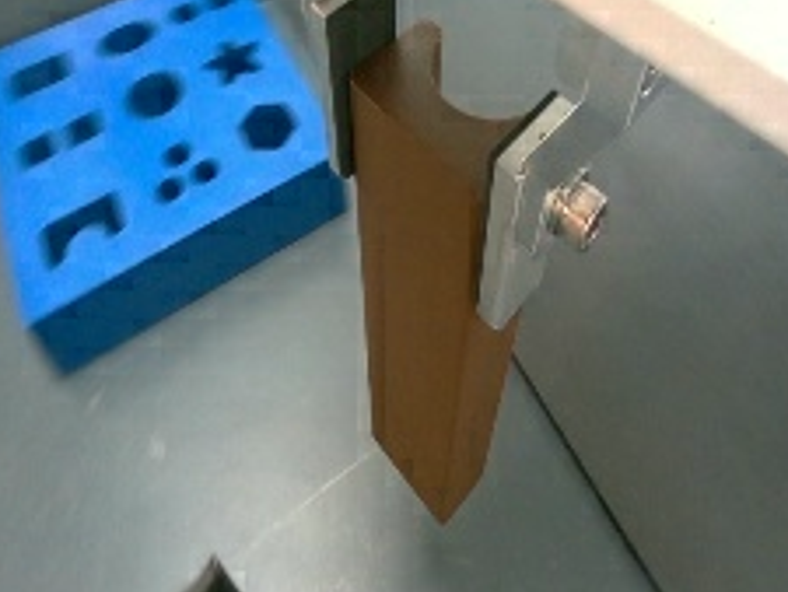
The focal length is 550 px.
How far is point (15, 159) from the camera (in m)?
0.40
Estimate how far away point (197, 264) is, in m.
0.39
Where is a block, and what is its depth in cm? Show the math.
Pixel: (148, 148)
Edges: (74, 20), (208, 290)
Apparent span = √((208 - 74)² + (290 - 20)²) = 301 px
Actual span ≈ 23.3 cm
Distance from the camera = focal length · actual span / apparent span = 550 · 23.3 / 301 = 42.6 cm
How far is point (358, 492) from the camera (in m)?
0.35
